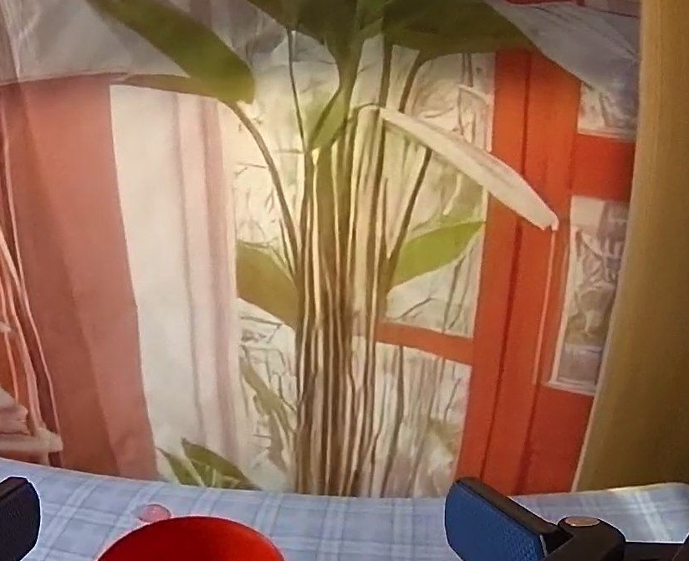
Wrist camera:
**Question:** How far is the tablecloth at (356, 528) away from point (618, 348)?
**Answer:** 248 millimeters.

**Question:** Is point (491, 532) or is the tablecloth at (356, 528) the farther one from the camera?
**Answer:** The tablecloth at (356, 528).

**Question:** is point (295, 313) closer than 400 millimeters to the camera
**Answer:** No.

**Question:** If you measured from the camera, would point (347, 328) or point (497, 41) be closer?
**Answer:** Point (497, 41).

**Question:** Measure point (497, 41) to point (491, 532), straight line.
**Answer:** 372 millimeters.

